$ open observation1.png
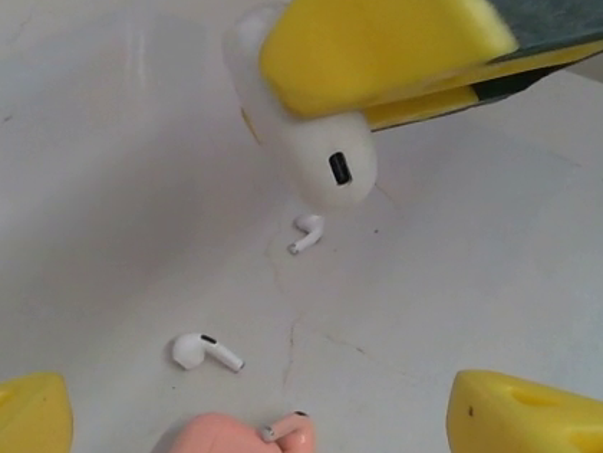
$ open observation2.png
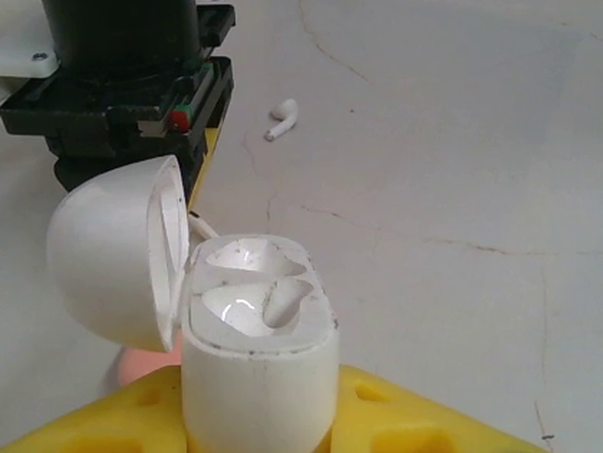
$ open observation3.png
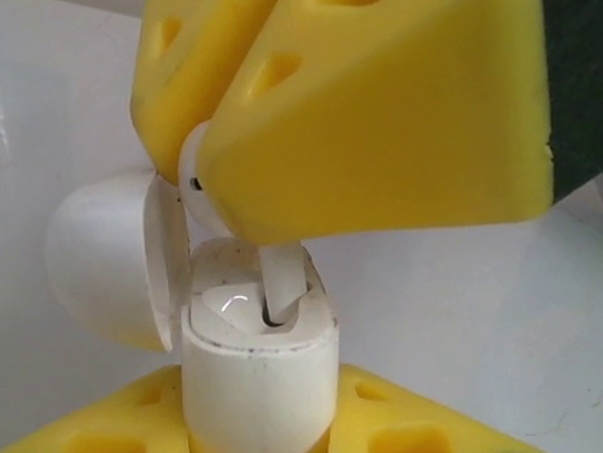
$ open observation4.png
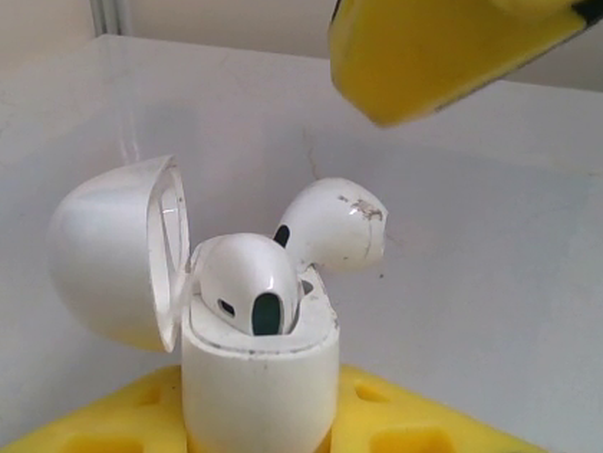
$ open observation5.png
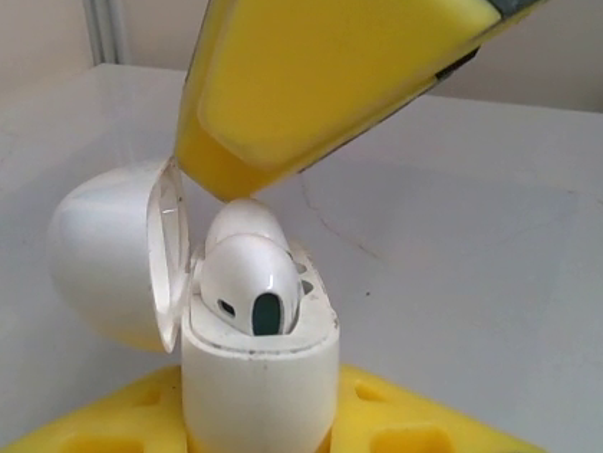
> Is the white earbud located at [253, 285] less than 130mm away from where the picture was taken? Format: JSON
{"estimate": true}
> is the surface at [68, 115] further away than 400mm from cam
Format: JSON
{"estimate": true}
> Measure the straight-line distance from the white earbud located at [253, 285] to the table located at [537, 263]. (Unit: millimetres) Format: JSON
{"estimate_mm": 335}
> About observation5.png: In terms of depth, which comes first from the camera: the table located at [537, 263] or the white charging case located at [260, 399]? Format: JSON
{"estimate": "white charging case"}
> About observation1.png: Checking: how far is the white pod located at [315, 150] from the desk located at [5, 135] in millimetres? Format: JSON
{"estimate_mm": 328}
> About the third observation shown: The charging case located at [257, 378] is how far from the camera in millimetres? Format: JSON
{"estimate_mm": 65}
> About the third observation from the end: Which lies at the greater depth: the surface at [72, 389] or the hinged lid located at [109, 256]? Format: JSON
{"estimate": "surface at [72, 389]"}
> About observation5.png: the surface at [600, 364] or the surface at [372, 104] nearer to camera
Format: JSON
{"estimate": "surface at [372, 104]"}
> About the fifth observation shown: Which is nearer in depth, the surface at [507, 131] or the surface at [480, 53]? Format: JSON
{"estimate": "surface at [507, 131]"}
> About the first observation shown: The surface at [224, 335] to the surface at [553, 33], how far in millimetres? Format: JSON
{"estimate_mm": 224}
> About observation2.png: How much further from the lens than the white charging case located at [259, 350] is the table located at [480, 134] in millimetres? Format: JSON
{"estimate_mm": 279}
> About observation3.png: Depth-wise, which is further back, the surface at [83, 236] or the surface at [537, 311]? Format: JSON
{"estimate": "surface at [537, 311]"}
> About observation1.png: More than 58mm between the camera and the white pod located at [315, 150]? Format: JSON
{"estimate": true}
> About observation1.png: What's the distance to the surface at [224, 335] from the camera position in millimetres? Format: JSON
{"estimate_mm": 280}
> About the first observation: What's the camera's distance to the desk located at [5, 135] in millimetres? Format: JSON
{"estimate_mm": 361}
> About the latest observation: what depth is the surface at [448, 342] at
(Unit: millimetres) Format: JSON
{"estimate_mm": 307}
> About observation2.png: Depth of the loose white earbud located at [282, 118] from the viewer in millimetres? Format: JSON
{"estimate_mm": 349}
